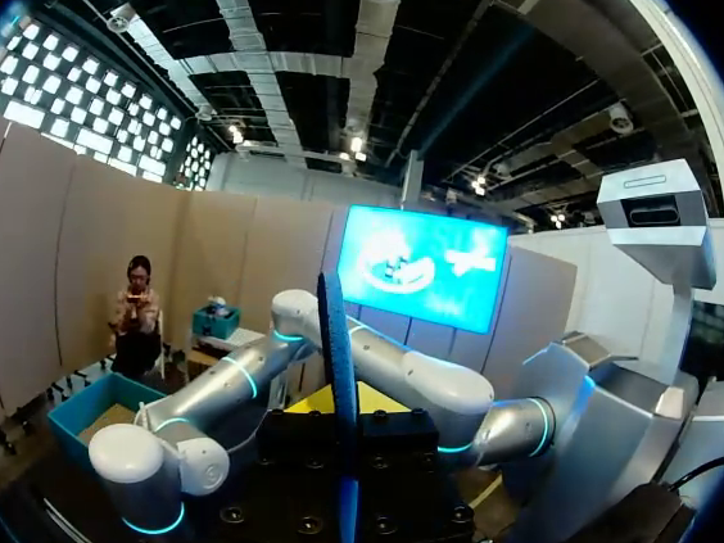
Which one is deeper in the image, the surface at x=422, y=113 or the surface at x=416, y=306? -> surface at x=422, y=113
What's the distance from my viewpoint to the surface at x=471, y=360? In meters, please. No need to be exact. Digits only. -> 2.2
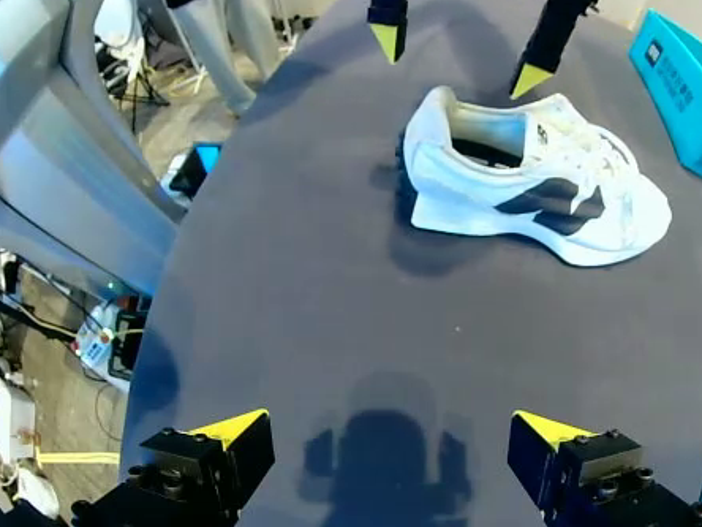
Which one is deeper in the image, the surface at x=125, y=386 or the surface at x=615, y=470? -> surface at x=125, y=386
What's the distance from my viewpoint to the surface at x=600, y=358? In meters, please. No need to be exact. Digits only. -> 0.2
